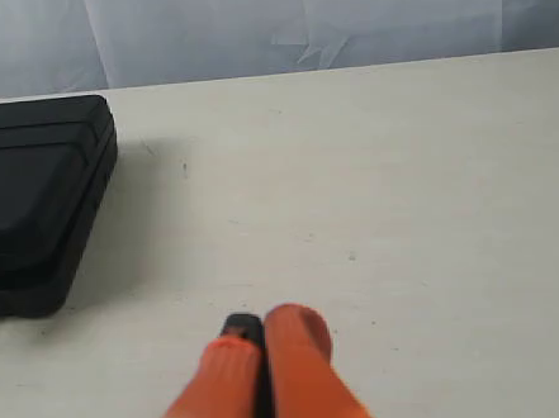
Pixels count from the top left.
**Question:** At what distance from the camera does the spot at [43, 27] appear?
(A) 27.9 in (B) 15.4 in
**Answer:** A

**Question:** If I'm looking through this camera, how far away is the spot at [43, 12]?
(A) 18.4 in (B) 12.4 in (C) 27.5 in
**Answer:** C

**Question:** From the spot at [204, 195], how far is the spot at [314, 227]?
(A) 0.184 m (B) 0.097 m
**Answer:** B

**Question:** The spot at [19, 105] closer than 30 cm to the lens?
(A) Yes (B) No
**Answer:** B

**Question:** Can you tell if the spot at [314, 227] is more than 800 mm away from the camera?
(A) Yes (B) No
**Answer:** B

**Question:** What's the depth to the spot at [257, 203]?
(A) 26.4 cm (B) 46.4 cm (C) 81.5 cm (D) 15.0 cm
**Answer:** B

